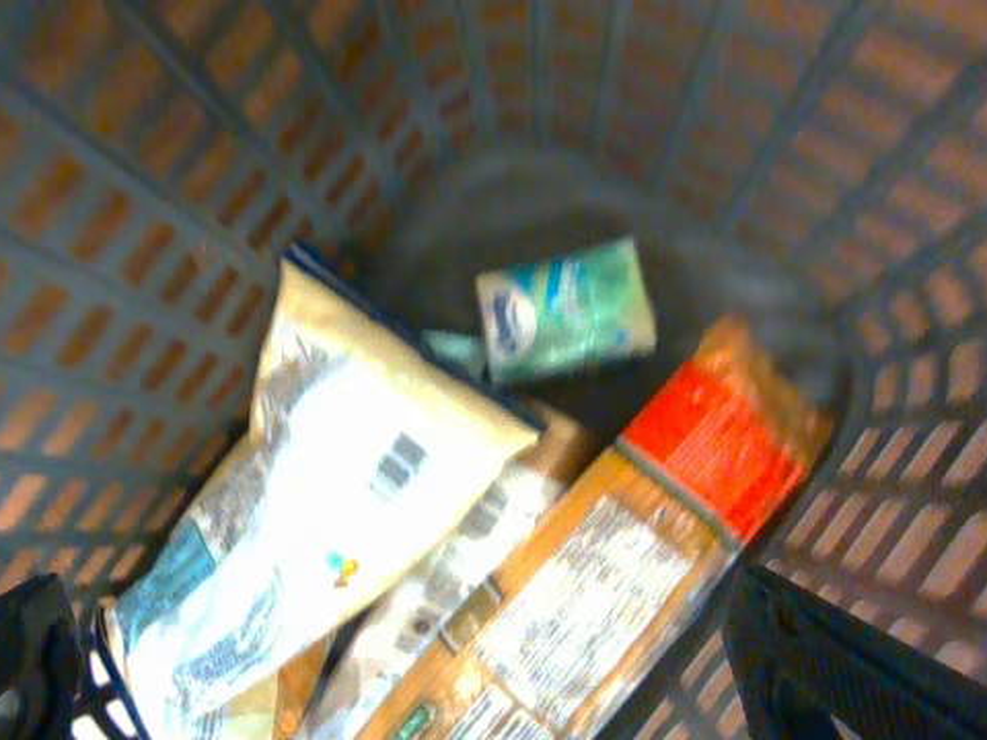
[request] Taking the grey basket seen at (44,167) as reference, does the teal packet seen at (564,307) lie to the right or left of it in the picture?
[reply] right
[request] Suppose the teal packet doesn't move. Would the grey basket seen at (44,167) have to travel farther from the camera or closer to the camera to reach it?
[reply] farther
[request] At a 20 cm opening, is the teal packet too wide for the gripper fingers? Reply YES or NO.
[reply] NO
